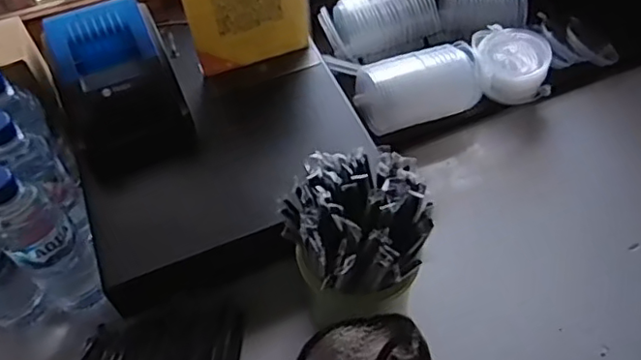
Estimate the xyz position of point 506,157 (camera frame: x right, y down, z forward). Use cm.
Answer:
(25.4, -3.1, 78.9)

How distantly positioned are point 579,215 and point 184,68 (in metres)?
0.553

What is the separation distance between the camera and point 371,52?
0.857 m

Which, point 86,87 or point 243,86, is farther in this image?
point 243,86

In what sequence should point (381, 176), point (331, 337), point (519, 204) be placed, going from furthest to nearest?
point (519, 204), point (381, 176), point (331, 337)

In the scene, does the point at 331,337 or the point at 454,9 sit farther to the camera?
the point at 454,9

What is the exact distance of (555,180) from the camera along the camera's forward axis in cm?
76.3

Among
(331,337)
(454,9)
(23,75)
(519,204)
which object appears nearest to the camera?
(331,337)

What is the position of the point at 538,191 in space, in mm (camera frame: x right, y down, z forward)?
(285, 14, 756)

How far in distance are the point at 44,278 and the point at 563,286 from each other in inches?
22.47

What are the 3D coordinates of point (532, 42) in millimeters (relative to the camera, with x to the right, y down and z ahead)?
(292, -191, 795)

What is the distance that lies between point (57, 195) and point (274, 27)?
0.329m

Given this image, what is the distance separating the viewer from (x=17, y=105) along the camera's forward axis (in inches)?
24.90

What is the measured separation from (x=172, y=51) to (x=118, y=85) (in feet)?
0.507

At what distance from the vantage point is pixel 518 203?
739mm

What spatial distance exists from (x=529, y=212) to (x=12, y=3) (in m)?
0.807

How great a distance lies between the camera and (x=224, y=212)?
765 millimetres

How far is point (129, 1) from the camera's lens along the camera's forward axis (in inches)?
27.93

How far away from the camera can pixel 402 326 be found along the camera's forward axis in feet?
1.384

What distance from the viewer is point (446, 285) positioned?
70.7 cm

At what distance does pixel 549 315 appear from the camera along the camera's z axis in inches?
26.01

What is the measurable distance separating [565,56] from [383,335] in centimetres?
60.8

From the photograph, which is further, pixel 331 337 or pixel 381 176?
pixel 381 176
